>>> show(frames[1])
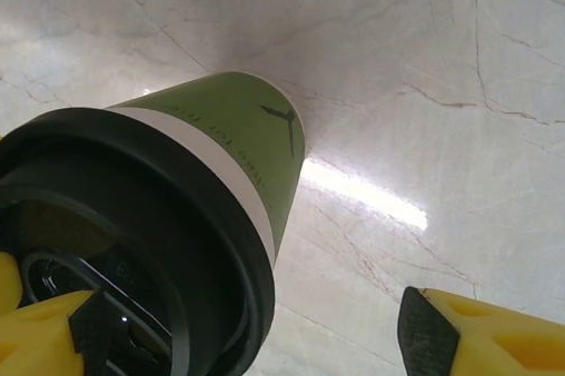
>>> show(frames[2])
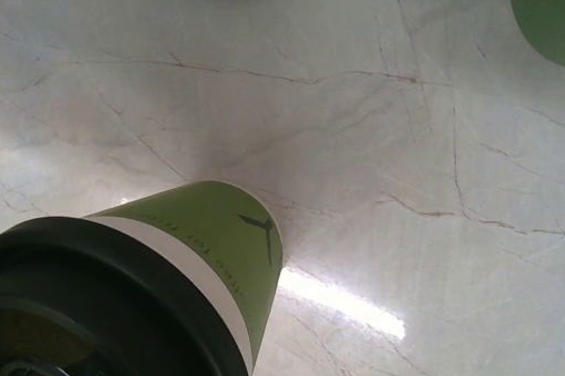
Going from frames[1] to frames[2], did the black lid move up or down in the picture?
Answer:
down
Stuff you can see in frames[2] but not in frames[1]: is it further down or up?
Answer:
up
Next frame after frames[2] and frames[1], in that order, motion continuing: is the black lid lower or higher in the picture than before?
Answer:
higher
